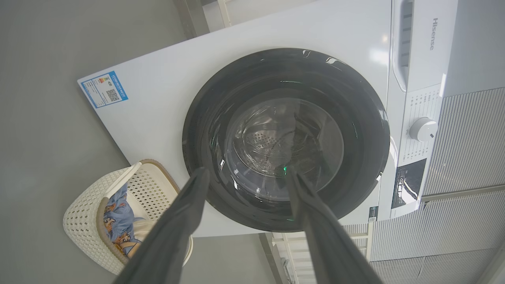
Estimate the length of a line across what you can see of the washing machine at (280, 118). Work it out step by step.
Real size ≈ 75.8 cm
Endpoints: (113, 138), (441, 100)
Size in pixels = √((441 − 113)² + (138 − 100)²) = 330 px
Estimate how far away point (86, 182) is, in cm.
44.8
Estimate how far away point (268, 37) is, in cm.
35.5
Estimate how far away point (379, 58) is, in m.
0.360
